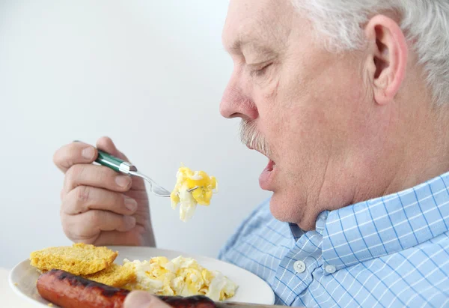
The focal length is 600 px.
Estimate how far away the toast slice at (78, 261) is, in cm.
50.5
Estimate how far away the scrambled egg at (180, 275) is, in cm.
50.9
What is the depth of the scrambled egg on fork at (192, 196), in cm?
54.7
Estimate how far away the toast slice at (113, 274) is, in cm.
49.8
